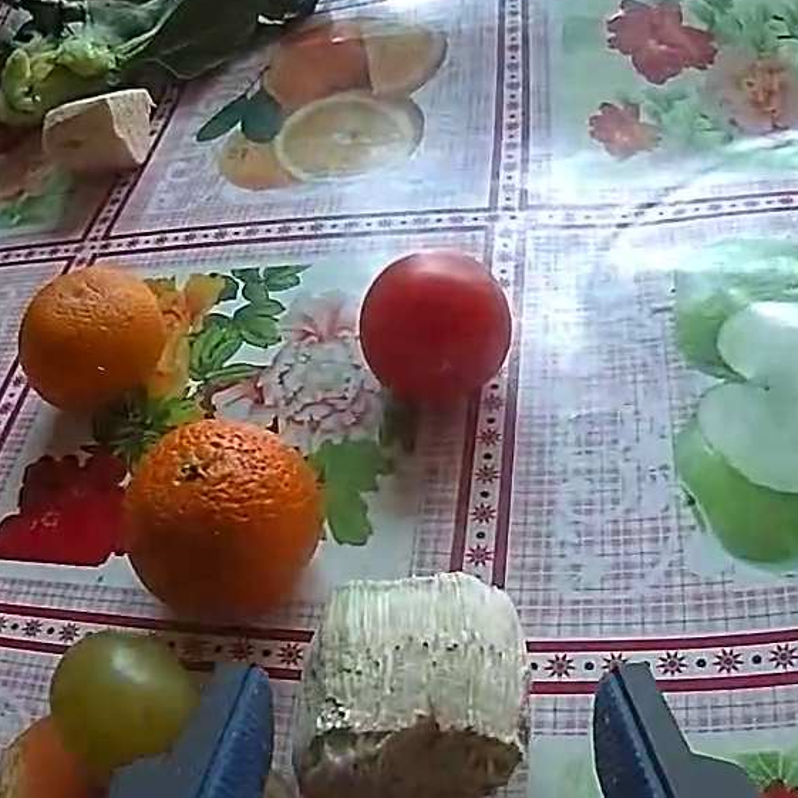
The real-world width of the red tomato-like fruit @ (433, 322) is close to 0.03 meters.
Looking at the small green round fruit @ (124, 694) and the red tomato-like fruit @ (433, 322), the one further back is the red tomato-like fruit.
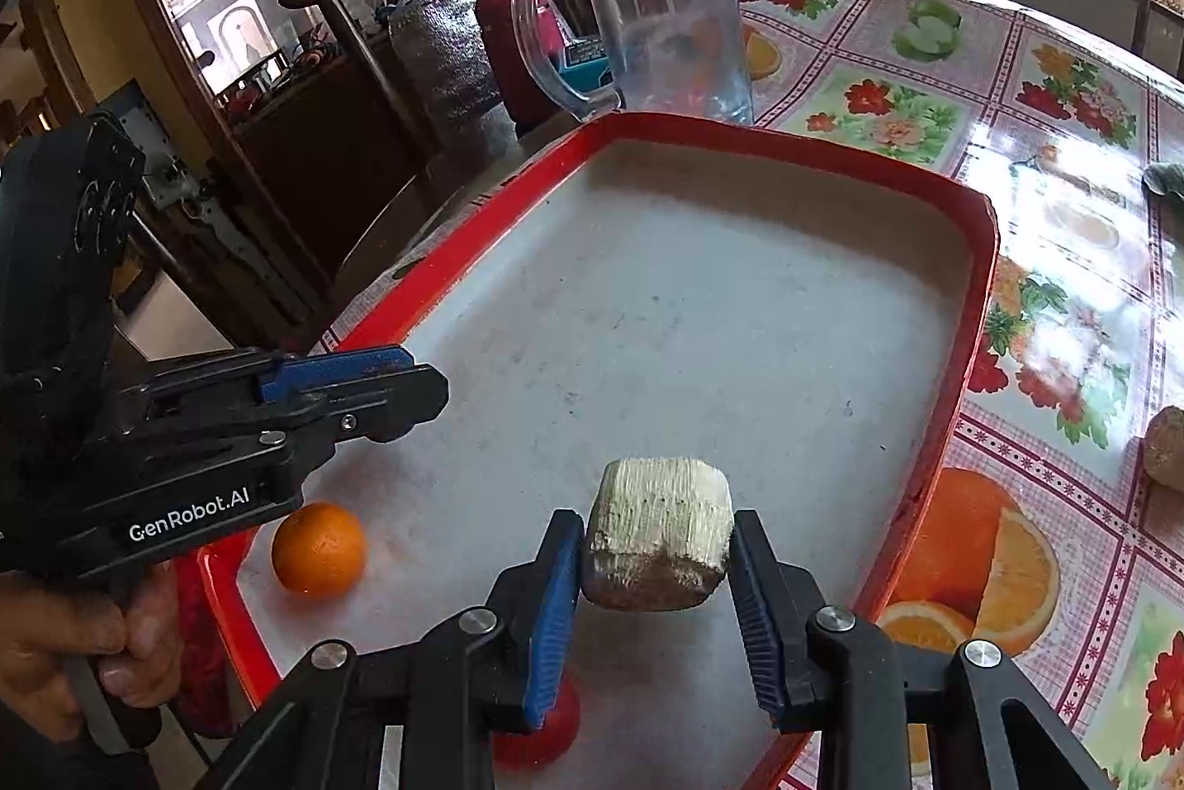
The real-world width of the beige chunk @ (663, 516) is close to 0.03 meters.
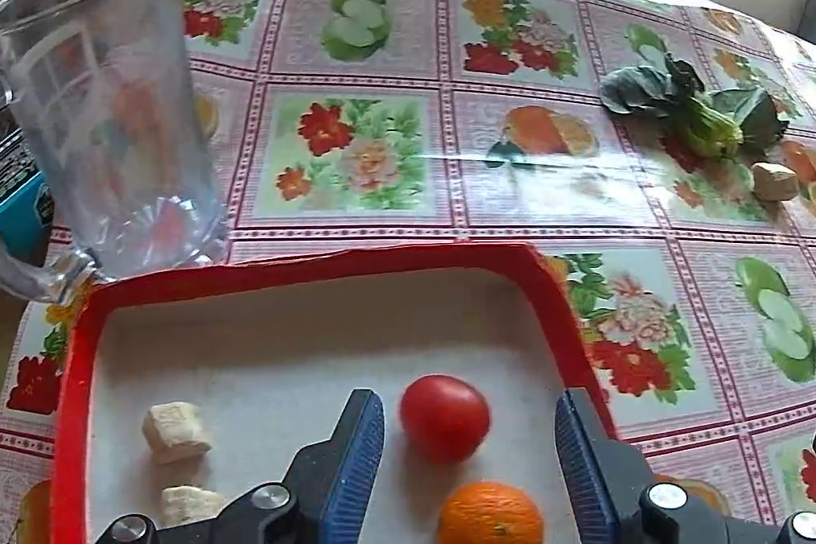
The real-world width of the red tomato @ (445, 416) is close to 0.03 meters.
